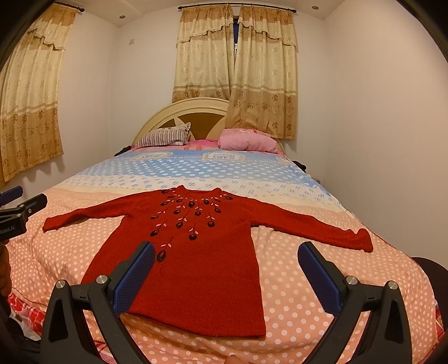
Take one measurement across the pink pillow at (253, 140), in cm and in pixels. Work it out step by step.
Actual size: about 54.0 cm
Edges: (219, 138), (276, 142)
Size in pixels = sqrt((276 - 219)^2 + (142 - 138)^2) = 57 px
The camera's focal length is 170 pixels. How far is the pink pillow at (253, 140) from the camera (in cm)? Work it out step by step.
Depth = focal length * actual size / size in pixels = 170 * 54.0 / 57 = 161.1 cm
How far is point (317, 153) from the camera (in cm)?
201.4
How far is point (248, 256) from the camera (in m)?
0.34
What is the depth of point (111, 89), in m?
1.78
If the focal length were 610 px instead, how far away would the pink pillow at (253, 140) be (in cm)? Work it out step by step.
Depth = focal length * actual size / size in pixels = 610 * 54.0 / 57 = 577.9 cm
